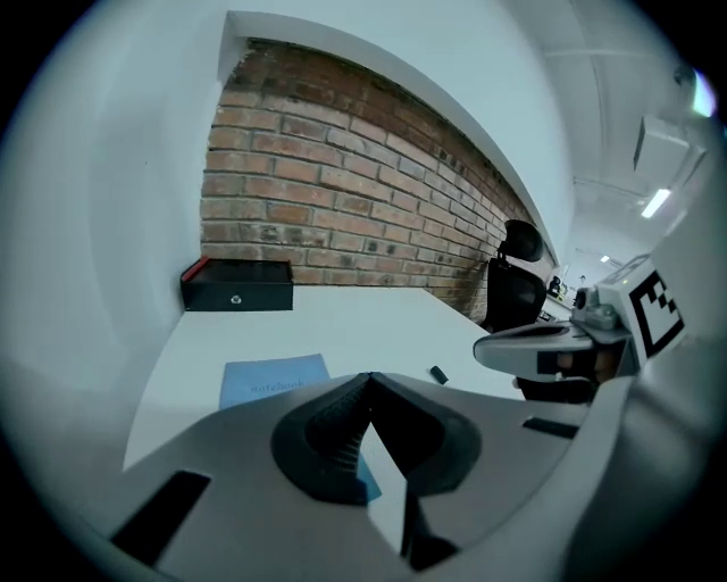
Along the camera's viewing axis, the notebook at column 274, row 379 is 8.1 inches out.
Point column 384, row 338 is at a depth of 14.6 inches.
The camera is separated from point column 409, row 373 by 11.3 inches.
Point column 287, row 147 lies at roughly 13.4 inches from the camera.
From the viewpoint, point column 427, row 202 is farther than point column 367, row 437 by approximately 16.9 inches.
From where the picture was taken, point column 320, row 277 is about 21.2 inches away.
